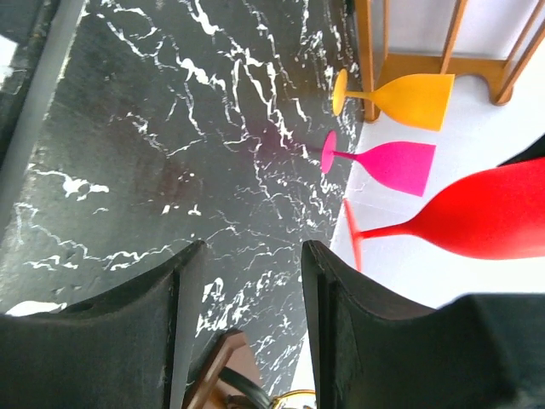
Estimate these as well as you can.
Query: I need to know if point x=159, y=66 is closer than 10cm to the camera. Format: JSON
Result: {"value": false}
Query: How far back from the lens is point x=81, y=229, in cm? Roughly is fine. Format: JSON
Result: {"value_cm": 18}
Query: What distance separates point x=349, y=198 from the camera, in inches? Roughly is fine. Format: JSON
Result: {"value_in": 32}
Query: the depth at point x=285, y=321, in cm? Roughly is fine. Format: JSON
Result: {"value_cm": 59}
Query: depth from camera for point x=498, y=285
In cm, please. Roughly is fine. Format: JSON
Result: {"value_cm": 69}
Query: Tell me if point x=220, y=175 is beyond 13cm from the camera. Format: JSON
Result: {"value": true}
